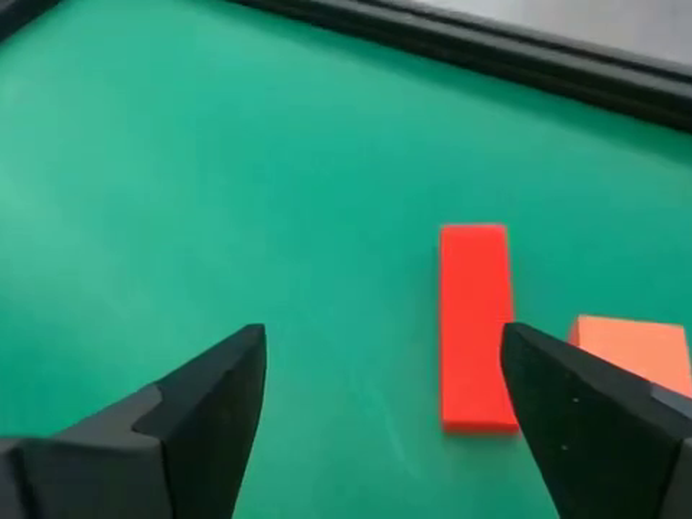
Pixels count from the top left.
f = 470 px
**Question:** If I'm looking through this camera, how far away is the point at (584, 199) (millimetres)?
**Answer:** 205

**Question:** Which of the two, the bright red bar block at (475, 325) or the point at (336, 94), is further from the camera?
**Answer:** point at (336, 94)

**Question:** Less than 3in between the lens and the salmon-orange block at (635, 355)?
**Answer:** No.

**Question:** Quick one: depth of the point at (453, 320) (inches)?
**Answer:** 6.7

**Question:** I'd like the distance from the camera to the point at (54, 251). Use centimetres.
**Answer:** 24.6

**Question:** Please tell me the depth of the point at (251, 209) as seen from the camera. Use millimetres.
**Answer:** 237

